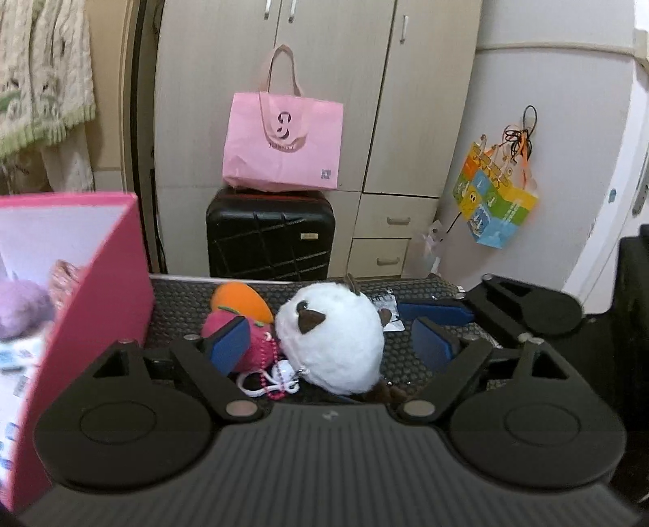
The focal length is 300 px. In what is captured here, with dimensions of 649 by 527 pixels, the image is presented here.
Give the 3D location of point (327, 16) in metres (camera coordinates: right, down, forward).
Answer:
(-0.001, -0.688, 0.695)

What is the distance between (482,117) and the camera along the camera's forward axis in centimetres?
88.7

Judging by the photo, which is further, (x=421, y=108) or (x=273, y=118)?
(x=421, y=108)

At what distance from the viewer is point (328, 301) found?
19.9cm

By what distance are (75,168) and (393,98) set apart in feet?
3.657

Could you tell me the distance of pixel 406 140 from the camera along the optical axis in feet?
3.188

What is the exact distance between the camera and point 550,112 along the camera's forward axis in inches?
23.23

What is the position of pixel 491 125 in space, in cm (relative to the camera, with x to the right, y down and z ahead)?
(54.4, -42.0, 84.5)

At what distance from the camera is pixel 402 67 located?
0.827 meters

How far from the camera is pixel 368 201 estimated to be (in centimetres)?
106.9

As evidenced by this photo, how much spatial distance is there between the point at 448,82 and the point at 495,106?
18.6cm

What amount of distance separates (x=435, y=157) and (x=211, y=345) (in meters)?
1.097

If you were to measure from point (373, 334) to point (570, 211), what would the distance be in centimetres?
67.4

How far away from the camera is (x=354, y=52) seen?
30.42 inches

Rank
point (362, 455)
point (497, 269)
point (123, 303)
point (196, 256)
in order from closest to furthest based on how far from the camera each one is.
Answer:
point (362, 455) < point (123, 303) < point (497, 269) < point (196, 256)

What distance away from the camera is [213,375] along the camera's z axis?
2.90 inches

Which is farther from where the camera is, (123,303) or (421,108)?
(421,108)

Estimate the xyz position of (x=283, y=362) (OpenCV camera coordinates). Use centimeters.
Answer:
(-3.2, 8.0, 20.7)

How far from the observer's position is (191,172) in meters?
0.854

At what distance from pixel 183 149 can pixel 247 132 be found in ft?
0.766

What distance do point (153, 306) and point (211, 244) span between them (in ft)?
1.787

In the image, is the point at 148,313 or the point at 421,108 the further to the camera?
the point at 421,108

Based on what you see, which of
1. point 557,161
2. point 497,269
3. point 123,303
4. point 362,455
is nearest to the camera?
point 362,455
